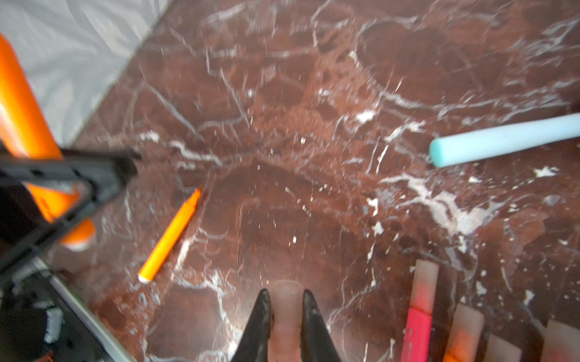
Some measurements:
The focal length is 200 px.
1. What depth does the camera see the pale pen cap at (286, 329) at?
The camera is 3.4 inches from the pale pen cap at (286, 329).
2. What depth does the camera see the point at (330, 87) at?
The camera is 10.8 inches from the point at (330, 87).
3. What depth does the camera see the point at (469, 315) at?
The camera is 5.9 inches from the point at (469, 315).
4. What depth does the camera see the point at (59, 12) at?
The camera is 16.2 inches from the point at (59, 12).
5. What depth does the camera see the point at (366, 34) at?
The camera is 11.3 inches from the point at (366, 34).
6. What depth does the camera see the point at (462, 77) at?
The camera is 8.8 inches from the point at (462, 77).
